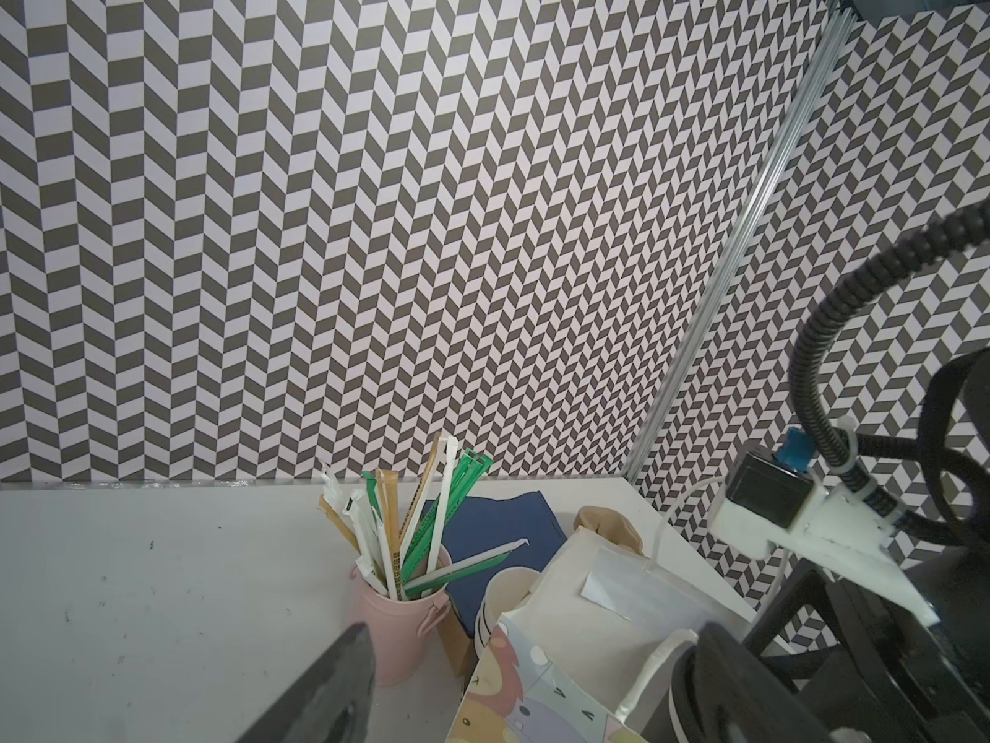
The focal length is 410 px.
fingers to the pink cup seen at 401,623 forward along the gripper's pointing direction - 0.202m
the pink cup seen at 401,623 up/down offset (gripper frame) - down: 0.270m
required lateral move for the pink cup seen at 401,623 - left
